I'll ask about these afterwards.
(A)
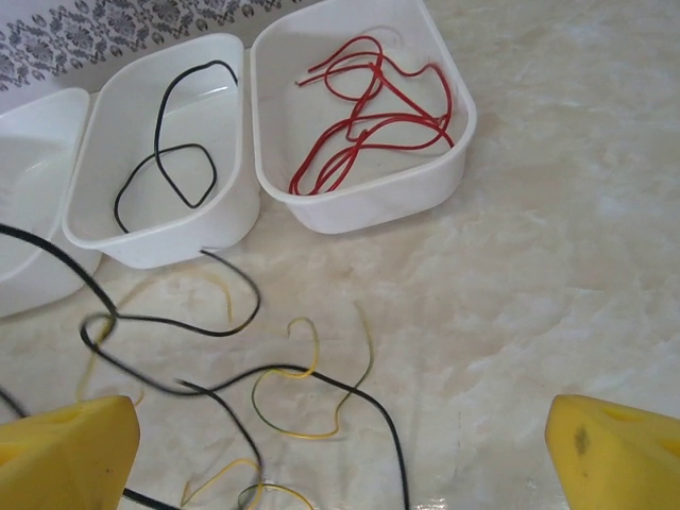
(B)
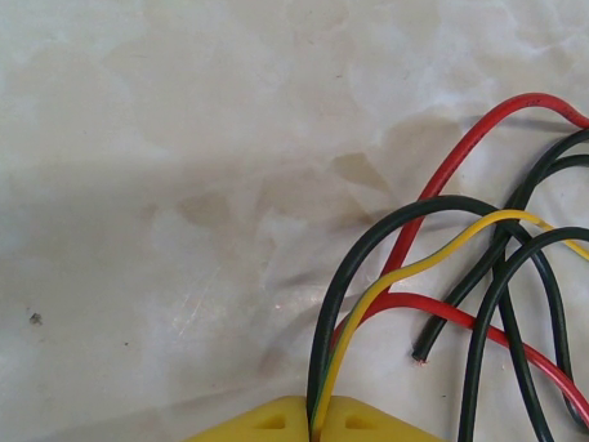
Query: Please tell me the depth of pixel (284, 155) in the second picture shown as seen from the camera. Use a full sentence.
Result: Looking through the camera, pixel (284, 155) in the second picture shown is about 11.1 centimetres away.
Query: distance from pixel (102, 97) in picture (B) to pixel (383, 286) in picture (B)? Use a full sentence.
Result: The straight-line distance between pixel (102, 97) in picture (B) and pixel (383, 286) in picture (B) is 6.8 centimetres.
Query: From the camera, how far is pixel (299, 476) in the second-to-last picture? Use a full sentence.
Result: Measured from the camera, pixel (299, 476) in the second-to-last picture is 26.0 centimetres away.
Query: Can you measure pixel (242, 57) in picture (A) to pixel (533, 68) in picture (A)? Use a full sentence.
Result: A straight line from pixel (242, 57) in picture (A) to pixel (533, 68) in picture (A) would be 27.0 centimetres long.
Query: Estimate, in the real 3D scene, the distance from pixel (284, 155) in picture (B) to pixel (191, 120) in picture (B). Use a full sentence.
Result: The direct distance between pixel (284, 155) in picture (B) and pixel (191, 120) in picture (B) works out to 2.1 centimetres.
